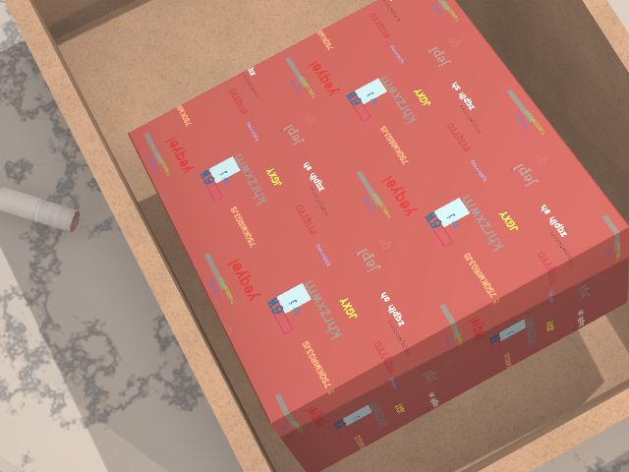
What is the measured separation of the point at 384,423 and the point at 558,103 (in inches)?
8.26

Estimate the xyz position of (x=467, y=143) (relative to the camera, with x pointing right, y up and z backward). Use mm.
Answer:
(78, 47, -585)

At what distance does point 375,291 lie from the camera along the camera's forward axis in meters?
0.555

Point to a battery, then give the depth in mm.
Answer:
(38,209), 698 mm

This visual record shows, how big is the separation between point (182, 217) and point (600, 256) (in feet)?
0.701

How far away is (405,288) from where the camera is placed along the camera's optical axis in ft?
1.813

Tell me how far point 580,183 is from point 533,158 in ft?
0.089

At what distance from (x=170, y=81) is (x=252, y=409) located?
214 millimetres

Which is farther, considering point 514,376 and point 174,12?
point 174,12

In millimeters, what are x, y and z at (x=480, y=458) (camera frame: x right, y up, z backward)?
(97, -130, -672)

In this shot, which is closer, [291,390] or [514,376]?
[291,390]

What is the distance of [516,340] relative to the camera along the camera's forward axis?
1.931ft

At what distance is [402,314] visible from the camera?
54.7cm

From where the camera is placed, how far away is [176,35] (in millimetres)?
737

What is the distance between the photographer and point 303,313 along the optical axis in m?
0.559

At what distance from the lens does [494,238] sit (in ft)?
1.821

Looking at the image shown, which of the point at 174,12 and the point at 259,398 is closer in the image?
the point at 259,398

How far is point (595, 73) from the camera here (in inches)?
23.18
